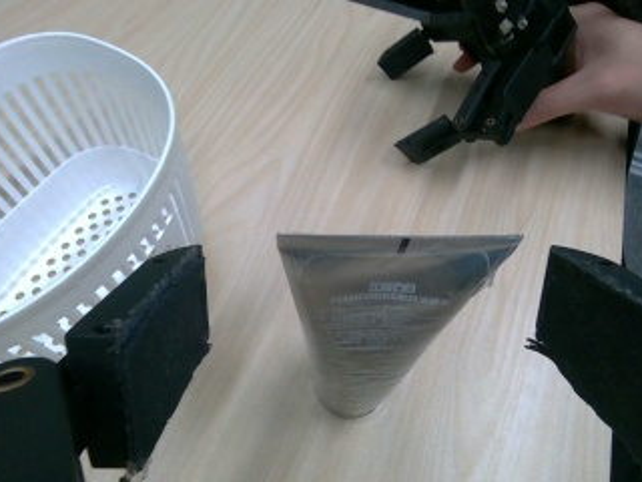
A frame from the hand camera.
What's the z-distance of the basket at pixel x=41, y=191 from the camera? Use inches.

9.9

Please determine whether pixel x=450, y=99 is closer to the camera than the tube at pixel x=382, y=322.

No

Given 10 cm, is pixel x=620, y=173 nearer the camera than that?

No

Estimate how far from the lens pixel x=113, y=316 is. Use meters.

0.069

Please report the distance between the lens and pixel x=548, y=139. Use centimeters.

33.0

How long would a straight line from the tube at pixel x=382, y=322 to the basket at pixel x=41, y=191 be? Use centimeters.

22.2

